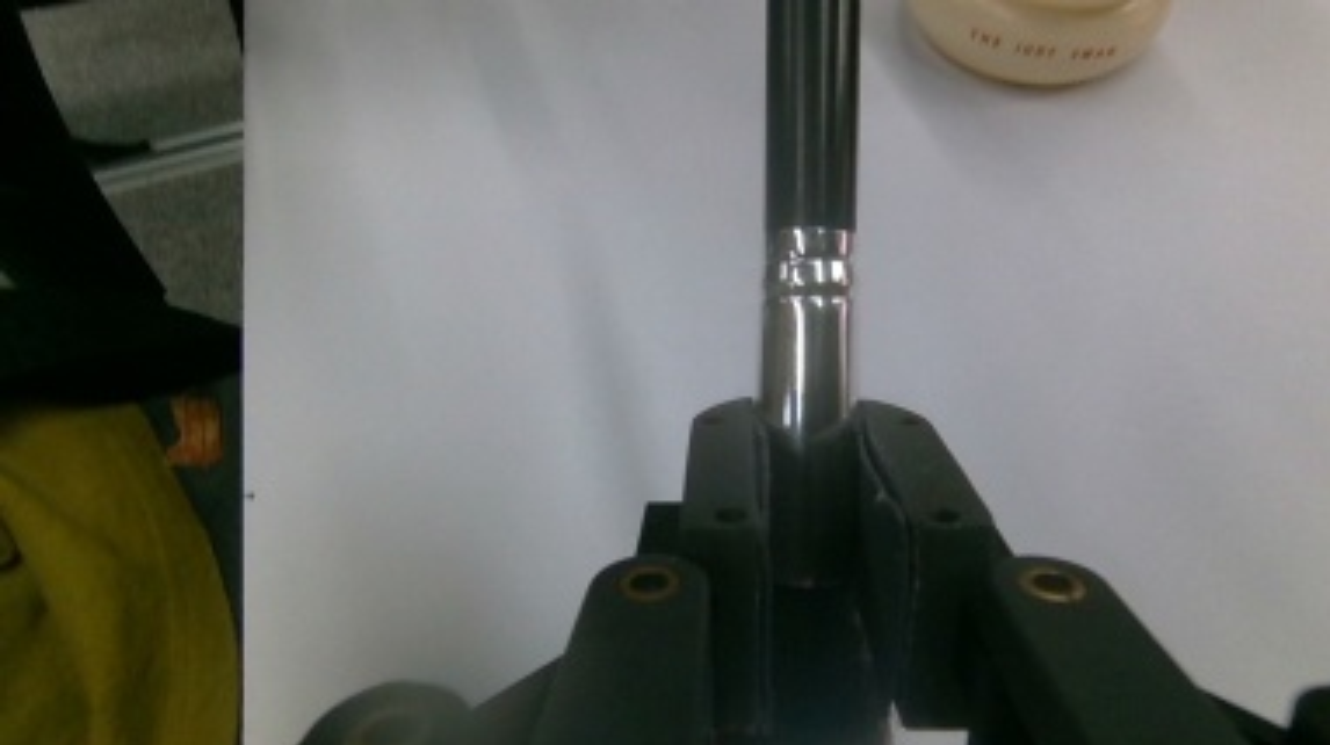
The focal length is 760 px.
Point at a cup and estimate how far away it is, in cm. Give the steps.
Pixel: (1042, 36)
Opposite edges: (931, 43), (1150, 43)
Apparent size = 1150 - 931 = 219 px
True size: about 8.0 cm
Depth = focal length * true size / apparent size = 760 * 8.0 / 219 = 27.8 cm
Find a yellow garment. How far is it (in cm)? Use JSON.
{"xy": [106, 610], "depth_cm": 25.5}
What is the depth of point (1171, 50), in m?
0.299
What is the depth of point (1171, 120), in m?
0.281
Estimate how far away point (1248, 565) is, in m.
0.202
